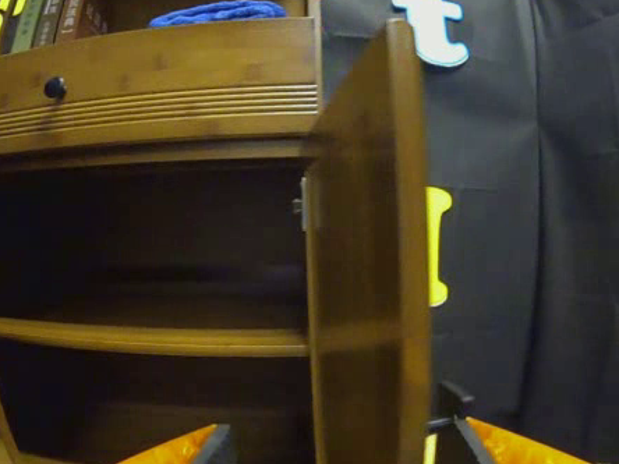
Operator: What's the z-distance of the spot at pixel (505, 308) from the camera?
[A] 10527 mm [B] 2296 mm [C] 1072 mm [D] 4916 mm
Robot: C
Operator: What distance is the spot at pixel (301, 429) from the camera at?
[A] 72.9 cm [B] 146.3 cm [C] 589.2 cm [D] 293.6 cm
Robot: A
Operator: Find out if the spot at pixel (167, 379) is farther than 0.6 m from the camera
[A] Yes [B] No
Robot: A
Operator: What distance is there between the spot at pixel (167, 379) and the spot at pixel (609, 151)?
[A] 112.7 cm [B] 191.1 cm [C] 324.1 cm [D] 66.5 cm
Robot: A
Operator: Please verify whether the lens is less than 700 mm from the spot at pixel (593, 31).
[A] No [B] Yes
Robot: A
